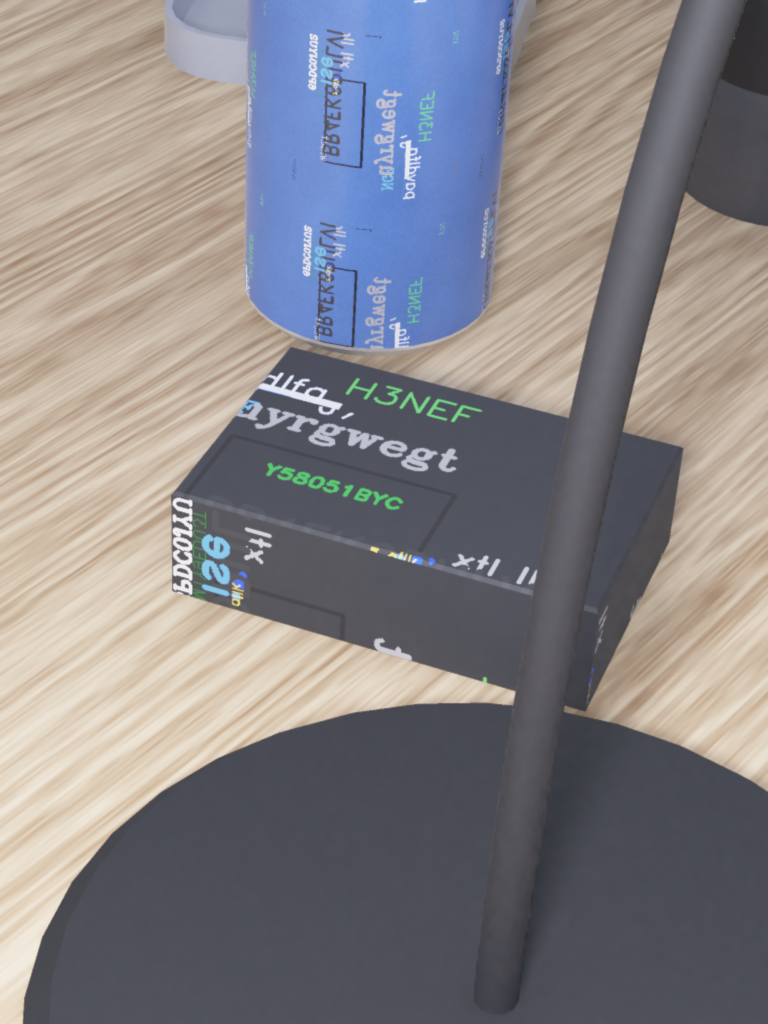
Calculate the distance from the spot at pixel (572, 567) to the box seen at (409, 519). In millimetres, please. Number only.
Answer: 154
So how far away from us is the box seen at (409, 519) in this picture? In millimetres, please. Number only.
Answer: 499
How far is the spot at pixel (680, 248) to the spot at pixel (284, 483)? In millimetres, please. Number only.
Answer: 192
